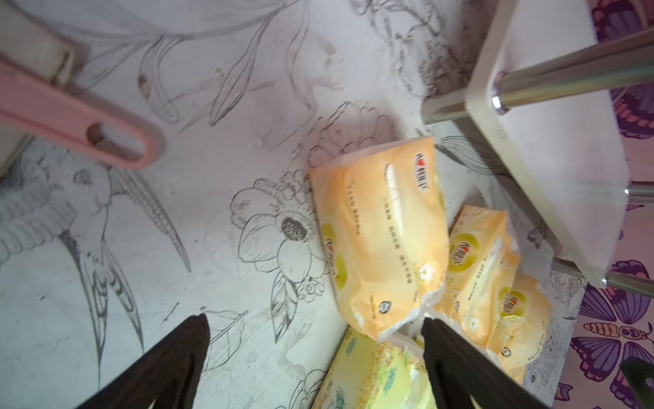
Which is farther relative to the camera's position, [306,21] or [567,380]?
[567,380]

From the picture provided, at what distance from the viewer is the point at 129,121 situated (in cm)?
12.6

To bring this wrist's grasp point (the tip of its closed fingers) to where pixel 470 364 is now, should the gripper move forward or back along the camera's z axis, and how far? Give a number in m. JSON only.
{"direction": "back", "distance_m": 0.024}

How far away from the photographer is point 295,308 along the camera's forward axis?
183mm

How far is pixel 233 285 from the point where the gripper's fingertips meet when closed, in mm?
86

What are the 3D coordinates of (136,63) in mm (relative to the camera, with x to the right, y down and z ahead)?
(-98, -70, 125)

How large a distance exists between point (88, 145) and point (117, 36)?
0.06 m

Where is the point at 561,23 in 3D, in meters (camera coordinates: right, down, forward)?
(0.239, -0.161, 0.223)

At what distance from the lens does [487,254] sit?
0.25 meters

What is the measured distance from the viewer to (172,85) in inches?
5.25

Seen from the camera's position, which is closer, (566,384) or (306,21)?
(306,21)

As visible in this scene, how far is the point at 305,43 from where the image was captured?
0.17 meters

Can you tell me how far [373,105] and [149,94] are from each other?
165 millimetres

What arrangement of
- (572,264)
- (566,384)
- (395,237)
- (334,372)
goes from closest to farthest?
(395,237), (334,372), (572,264), (566,384)

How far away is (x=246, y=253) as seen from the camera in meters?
0.16

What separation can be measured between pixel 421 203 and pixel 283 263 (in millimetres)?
115

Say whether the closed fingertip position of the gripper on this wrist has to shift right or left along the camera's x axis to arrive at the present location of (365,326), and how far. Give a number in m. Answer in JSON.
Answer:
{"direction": "right", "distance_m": 0.035}

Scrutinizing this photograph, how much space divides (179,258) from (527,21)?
0.32m

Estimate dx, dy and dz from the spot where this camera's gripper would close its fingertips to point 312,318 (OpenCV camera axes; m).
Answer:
(-0.003, 0.042, 0.096)

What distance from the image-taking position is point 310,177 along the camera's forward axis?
0.588ft

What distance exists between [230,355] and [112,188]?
0.12m

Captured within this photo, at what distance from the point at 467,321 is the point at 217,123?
29.8 cm

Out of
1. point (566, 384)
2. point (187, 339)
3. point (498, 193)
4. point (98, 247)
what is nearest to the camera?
point (187, 339)

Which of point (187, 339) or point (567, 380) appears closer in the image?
point (187, 339)

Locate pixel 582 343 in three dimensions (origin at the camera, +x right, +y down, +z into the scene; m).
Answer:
(0.651, 0.327, 0.560)

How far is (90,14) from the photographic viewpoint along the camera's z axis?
11.5 centimetres

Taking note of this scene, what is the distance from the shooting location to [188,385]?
0.08 metres
